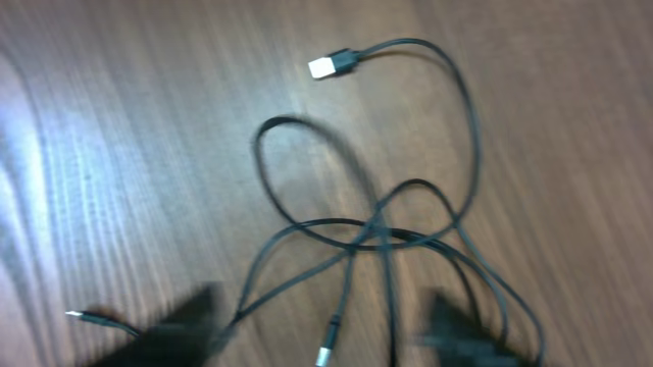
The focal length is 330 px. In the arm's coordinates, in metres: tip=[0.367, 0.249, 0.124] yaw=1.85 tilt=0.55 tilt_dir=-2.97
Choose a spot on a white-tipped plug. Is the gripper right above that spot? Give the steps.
White-tipped plug: pixel (327, 67)
Where the gripper would land: (312, 250)
Offset right in the picture ≈ 0.008 m
Offset up in the picture ≈ 0.132 m
Picture right, in the arm's axes = (cos(yaw), sin(yaw)) = (cos(1.85), sin(1.85)) = (-0.276, 0.961)
Picture up, in the arm's axes = (-sin(yaw), cos(yaw)) = (-0.961, -0.276)
Move = offset right × picture right + offset up × picture up = 0.008 × (-0.276, 0.961) + 0.132 × (-0.961, -0.276) = (-0.129, -0.029) m
Goal = tip + move = (0.367, 0.249) + (-0.129, -0.029) = (0.238, 0.220) m
Length of the move = √((-0.129)² + (-0.029)²) = 0.132 m
Lined up (within 0.02 m)? 0.132 ≥ 0.02, so no
